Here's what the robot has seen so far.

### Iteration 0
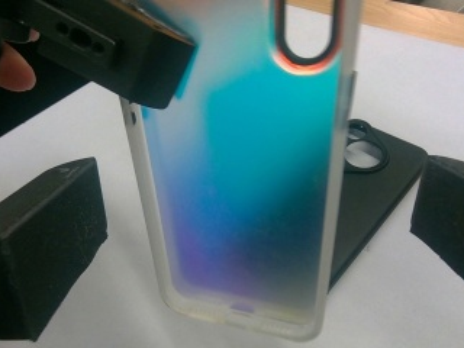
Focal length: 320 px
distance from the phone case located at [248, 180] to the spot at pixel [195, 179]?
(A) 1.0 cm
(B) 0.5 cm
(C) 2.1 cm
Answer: (C)

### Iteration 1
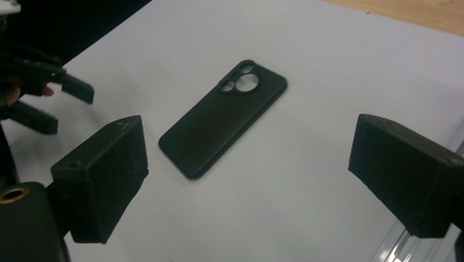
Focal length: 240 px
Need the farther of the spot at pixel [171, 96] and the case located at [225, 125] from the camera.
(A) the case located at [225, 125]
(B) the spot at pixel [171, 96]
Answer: (B)
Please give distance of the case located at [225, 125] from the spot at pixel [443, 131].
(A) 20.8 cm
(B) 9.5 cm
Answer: (A)
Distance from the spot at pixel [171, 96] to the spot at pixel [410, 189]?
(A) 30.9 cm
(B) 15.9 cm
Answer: (A)
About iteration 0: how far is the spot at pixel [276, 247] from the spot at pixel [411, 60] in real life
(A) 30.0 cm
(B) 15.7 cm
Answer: (A)
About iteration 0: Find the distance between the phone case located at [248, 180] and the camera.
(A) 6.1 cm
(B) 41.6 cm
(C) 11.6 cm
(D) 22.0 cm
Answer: (C)
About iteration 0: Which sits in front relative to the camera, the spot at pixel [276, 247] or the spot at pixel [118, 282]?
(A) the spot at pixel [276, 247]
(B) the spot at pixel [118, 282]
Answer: (A)
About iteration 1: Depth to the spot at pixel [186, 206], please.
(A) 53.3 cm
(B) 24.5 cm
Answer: (B)
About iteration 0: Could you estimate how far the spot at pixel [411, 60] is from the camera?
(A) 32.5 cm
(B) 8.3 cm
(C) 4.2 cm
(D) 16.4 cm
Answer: (A)
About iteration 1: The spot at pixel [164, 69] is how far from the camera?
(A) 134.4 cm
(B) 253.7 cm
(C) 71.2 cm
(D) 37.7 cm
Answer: (D)
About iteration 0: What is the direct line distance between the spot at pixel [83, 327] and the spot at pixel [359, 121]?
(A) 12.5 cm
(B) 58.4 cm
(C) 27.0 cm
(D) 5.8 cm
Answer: (C)
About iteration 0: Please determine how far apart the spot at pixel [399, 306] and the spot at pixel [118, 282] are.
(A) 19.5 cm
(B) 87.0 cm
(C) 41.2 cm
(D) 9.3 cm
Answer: (A)
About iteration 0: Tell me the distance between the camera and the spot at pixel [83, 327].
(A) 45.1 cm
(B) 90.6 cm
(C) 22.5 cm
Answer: (C)
